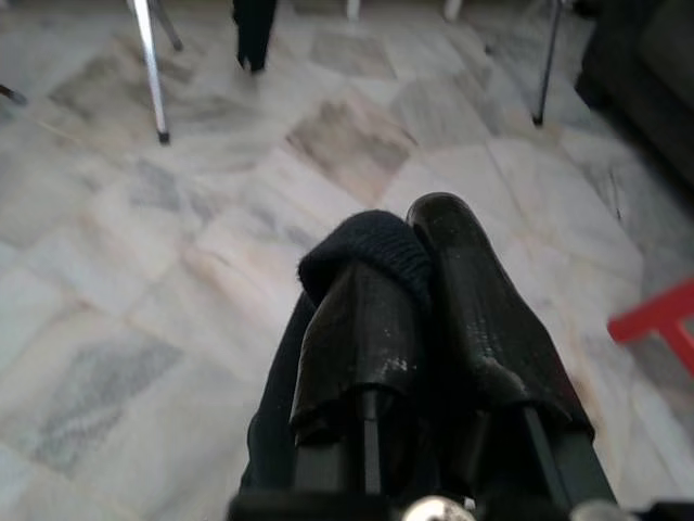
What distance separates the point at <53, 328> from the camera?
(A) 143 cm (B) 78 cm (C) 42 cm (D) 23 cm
B
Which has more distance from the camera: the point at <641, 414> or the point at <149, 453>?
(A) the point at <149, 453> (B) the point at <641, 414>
B
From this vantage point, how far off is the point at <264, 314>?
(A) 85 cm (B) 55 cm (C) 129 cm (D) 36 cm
A
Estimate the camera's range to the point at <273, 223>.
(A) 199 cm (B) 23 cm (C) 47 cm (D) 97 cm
D
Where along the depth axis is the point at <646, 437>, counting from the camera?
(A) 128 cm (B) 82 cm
B
